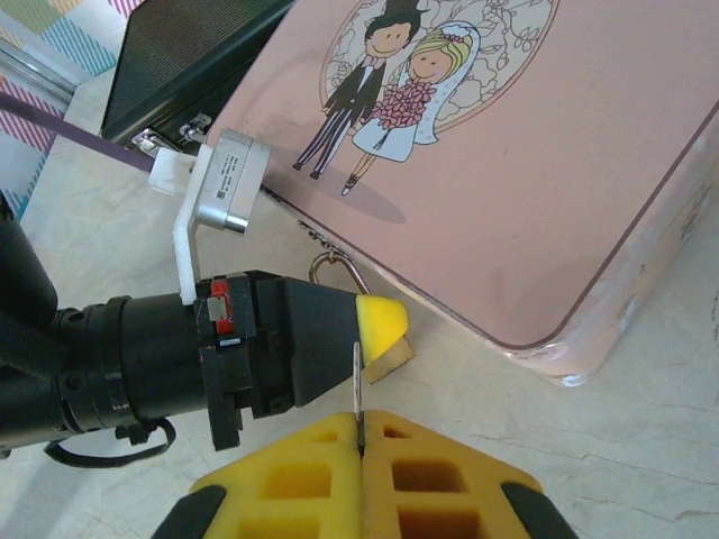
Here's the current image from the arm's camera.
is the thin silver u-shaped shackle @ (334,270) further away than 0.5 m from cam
no

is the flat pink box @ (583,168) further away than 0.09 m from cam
yes

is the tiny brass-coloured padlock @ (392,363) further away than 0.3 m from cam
no

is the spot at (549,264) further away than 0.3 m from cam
no

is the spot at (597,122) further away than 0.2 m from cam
no

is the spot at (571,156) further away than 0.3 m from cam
no

